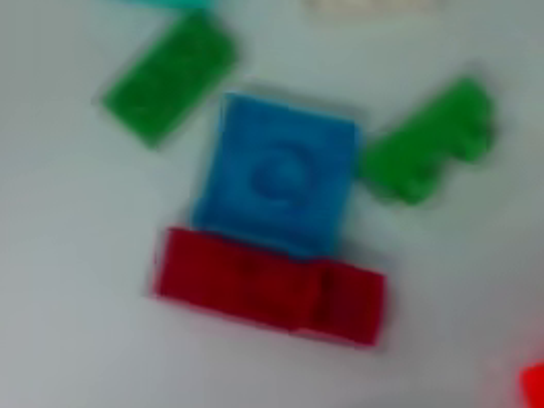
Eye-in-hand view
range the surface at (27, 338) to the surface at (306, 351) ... 63 millimetres
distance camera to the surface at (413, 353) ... 275 millimetres
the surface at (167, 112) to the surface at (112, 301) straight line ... 46 millimetres
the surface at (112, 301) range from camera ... 283 millimetres
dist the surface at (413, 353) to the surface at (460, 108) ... 55 millimetres
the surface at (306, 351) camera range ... 277 millimetres
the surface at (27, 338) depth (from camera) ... 283 millimetres
